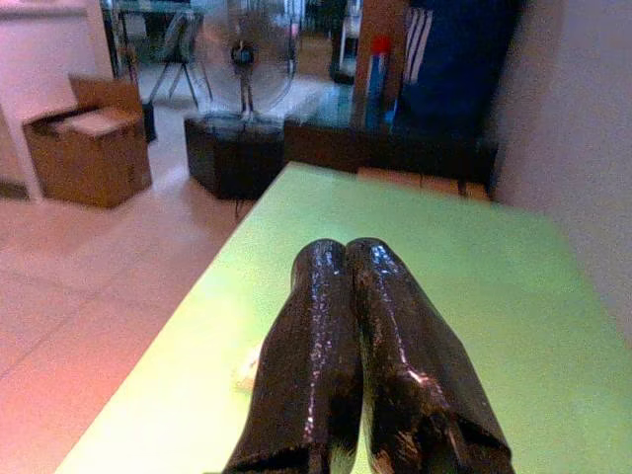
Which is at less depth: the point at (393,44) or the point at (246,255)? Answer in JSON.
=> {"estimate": "point at (246,255)"}
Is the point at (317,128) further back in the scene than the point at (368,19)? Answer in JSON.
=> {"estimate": false}
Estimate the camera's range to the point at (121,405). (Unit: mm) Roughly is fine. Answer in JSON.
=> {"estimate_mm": 298}
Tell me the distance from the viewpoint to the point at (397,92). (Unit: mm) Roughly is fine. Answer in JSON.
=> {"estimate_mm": 1233}
